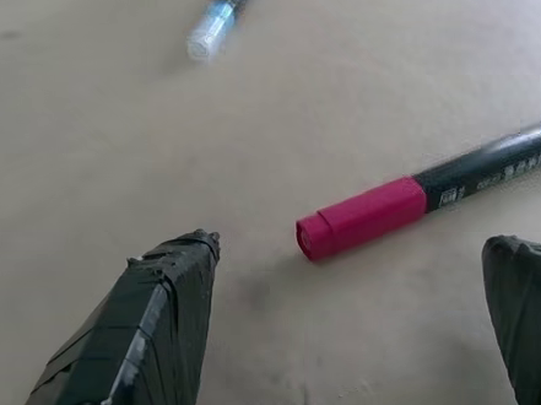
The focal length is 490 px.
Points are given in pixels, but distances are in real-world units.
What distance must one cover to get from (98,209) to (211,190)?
32mm

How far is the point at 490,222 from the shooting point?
0.123 m

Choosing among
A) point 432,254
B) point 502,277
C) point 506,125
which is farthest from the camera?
point 506,125

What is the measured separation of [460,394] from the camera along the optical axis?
91 mm

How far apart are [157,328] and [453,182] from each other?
87 millimetres

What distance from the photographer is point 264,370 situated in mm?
101

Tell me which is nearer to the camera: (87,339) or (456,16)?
(87,339)

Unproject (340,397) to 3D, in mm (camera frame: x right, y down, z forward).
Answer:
(14, 39, 95)

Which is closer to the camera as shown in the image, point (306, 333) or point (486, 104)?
point (306, 333)

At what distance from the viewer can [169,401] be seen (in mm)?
71

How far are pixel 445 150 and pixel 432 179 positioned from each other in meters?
0.027

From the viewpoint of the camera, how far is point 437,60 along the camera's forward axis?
0.179m

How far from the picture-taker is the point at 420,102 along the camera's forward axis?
0.529 ft

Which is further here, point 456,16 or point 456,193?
point 456,16

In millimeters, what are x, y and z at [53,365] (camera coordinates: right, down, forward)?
(-27, 21, 62)

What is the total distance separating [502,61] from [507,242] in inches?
4.22

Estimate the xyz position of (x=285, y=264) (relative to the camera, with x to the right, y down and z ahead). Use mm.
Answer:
(4, 15, 121)

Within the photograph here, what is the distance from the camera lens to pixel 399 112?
159 mm

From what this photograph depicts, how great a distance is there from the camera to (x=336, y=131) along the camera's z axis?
0.155 meters

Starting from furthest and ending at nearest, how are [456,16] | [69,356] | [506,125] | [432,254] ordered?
[456,16], [506,125], [432,254], [69,356]

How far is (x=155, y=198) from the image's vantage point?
0.141 metres

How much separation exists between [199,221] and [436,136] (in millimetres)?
77

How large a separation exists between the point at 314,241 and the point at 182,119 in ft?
0.252
